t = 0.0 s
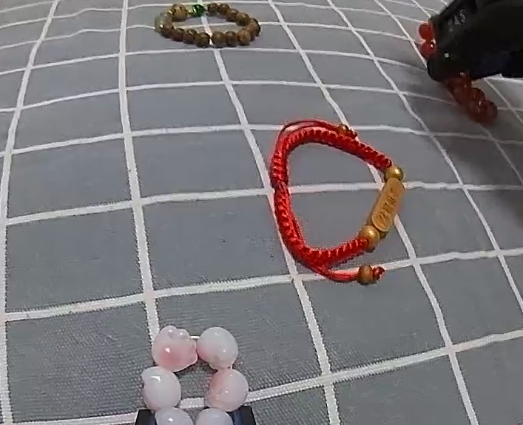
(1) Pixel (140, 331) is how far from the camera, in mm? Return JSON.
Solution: {"answer_mm": 130}
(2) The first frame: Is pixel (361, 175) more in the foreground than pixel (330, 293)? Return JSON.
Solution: {"answer": false}
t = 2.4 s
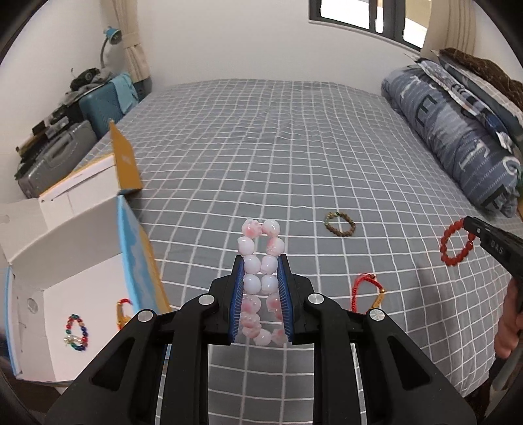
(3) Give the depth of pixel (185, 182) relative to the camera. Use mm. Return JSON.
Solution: {"answer_mm": 445}
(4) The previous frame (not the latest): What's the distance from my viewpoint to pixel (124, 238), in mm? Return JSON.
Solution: {"answer_mm": 149}
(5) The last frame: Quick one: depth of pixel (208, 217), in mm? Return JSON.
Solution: {"answer_mm": 367}
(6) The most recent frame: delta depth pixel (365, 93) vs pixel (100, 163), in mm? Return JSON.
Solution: {"answer_mm": 479}
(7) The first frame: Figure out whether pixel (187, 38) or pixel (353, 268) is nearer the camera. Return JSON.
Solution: {"answer": "pixel (353, 268)"}
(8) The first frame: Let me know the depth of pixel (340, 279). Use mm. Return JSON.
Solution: {"answer_mm": 155}
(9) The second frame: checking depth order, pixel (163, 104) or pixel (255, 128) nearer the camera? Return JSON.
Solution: {"answer": "pixel (255, 128)"}
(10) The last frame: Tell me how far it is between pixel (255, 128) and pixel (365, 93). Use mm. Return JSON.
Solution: {"answer_mm": 757}
